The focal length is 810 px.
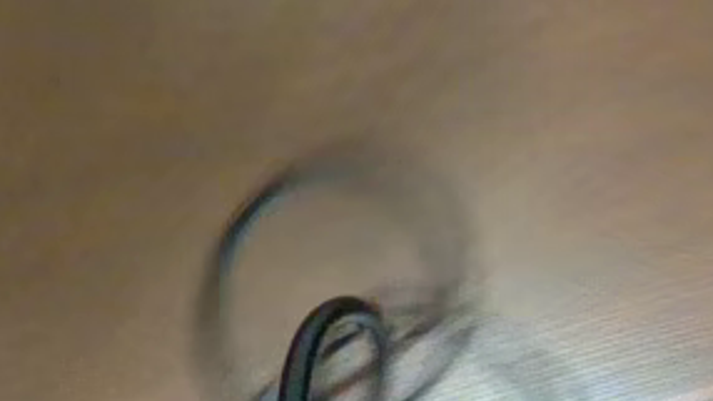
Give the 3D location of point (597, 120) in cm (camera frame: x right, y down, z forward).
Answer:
(9.2, -3.0, 32.4)

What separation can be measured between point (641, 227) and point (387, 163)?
0.369 ft

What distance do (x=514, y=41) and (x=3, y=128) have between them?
0.18 meters

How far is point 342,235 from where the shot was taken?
0.928 feet

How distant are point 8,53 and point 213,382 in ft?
0.40

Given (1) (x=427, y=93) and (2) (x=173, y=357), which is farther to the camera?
(1) (x=427, y=93)

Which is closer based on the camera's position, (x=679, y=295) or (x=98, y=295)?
(x=98, y=295)

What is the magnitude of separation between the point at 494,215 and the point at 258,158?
0.09 meters

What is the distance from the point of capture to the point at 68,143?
9.84 inches

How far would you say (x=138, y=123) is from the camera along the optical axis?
0.847 feet

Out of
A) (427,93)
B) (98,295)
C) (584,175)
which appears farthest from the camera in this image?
(584,175)

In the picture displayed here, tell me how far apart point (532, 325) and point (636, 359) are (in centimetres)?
5.2

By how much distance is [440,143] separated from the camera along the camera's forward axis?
0.30 m

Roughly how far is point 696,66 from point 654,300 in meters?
0.10

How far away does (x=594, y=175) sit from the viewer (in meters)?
0.32

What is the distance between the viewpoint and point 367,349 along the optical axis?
0.935 ft

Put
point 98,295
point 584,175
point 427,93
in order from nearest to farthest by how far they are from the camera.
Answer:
point 98,295 < point 427,93 < point 584,175

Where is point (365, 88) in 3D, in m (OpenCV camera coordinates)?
(0.002, -0.038, 0.288)

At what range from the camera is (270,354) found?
271mm

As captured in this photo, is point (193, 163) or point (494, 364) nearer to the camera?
point (193, 163)

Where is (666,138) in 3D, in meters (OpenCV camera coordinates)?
(0.123, -0.024, 0.336)

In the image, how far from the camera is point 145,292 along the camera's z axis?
257 millimetres

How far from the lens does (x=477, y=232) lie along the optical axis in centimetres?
30.3
